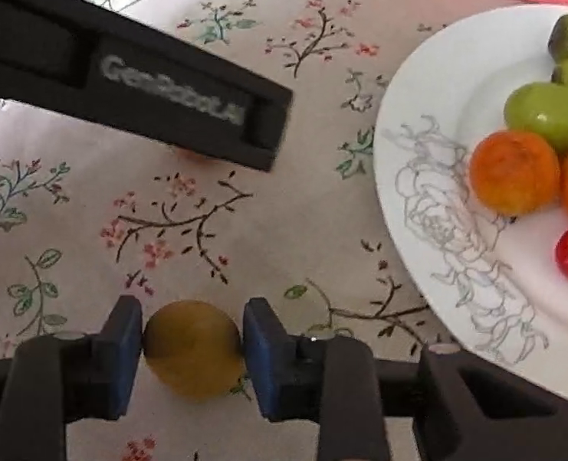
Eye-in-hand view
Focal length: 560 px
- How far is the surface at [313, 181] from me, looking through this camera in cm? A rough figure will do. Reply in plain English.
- Roughly 21 centimetres.
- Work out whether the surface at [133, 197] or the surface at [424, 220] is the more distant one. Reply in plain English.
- That's the surface at [133, 197].
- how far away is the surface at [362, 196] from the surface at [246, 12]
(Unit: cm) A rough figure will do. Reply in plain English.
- Looks like 13 centimetres.
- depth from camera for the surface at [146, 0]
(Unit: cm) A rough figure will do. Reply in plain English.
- Somewhere near 29 centimetres.
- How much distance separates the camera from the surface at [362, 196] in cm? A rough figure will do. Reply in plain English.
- It's roughly 20 centimetres from the lens.
